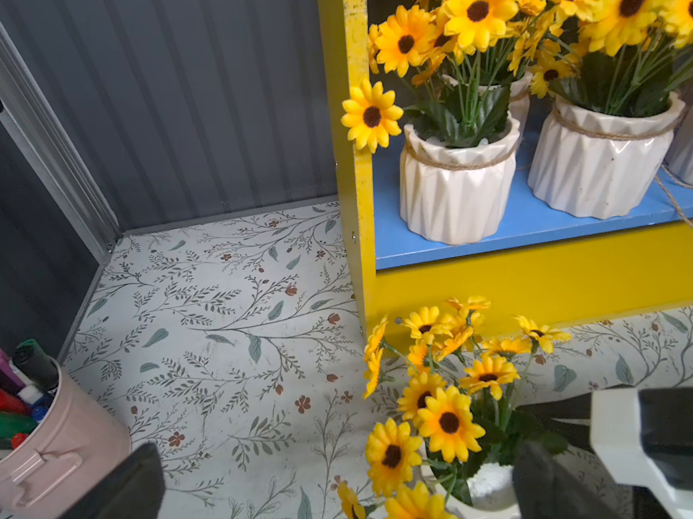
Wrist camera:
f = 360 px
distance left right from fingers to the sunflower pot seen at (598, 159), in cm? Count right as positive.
+20.1
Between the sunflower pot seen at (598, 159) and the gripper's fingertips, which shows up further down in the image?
the gripper's fingertips
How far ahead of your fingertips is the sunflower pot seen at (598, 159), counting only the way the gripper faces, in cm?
21.4
